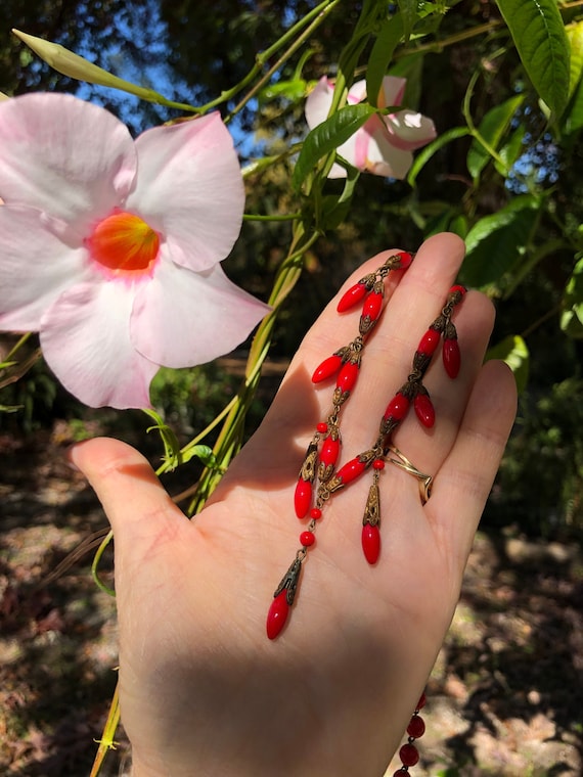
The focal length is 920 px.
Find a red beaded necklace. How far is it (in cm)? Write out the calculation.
Position in the image: (377, 452)
Edges: (398, 252), (398, 775)
Apparent span = 775 - 252 = 523 px
Real span ≈ 16.9 cm
Distance from the camera = focal length · real span / apparent span = 920 · 16.9 / 523 = 29.7 cm
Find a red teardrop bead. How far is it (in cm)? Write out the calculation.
Position in the image: (277, 614)
Edges: (271, 638), (284, 588)
Apparent span = √((284 - 271)² + (638 - 588)²) = 52 px
Real span ≈ 1.5 cm
Distance from the camera = focal length · real span / apparent span = 920 · 1.5 / 52 = 26.5 cm
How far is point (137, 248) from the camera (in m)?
0.216
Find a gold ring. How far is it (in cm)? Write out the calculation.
Position in the image: (413, 471)
Edges: (389, 446), (431, 494)
Apparent span = √((431 - 389)² + (494 - 446)²) = 64 px
Real span ≈ 2.1 cm
Distance from the camera = focal length · real span / apparent span = 920 · 2.1 / 64 = 30.2 cm
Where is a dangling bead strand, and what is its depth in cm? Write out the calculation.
Position in the image: (331, 436)
Edges: (273, 638), (393, 255)
Apparent span = √((393 - 273)² + (638 - 255)²) = 401 px
Real span ≈ 12.8 cm
Distance from the camera = focal length · real span / apparent span = 920 · 12.8 / 401 = 29.4 cm
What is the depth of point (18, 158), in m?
0.195
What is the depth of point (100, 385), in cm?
20.4
